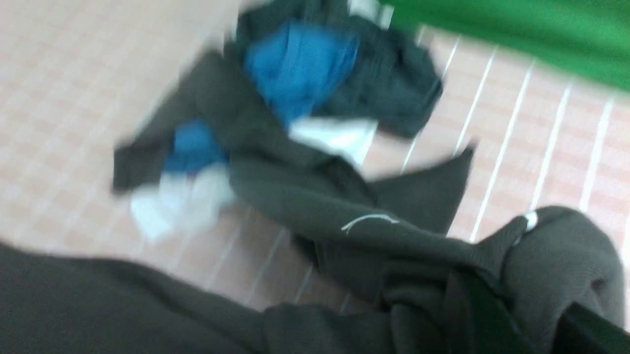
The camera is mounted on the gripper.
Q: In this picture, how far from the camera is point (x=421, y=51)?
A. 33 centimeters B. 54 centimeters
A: B
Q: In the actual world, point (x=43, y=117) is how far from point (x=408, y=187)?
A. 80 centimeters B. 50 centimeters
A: B
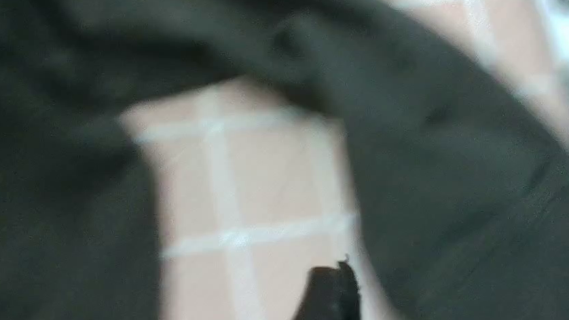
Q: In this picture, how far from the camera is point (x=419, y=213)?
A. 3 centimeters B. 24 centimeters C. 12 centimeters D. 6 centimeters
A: B
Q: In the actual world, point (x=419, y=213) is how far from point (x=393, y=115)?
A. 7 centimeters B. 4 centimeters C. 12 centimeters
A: B
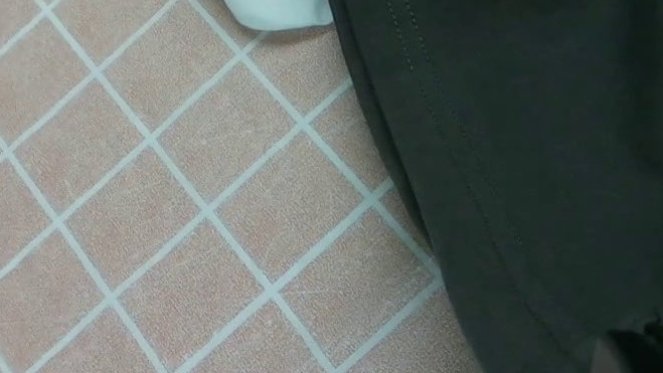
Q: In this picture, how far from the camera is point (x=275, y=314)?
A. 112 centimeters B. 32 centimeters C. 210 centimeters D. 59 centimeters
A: B
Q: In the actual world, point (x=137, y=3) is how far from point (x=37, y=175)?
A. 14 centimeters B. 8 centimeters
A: B
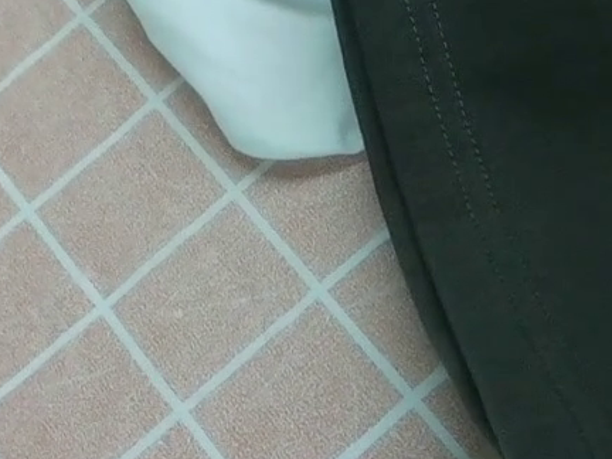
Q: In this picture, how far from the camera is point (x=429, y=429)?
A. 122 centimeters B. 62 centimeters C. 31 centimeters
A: C
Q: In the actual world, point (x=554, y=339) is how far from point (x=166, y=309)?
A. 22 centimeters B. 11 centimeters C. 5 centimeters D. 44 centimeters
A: B
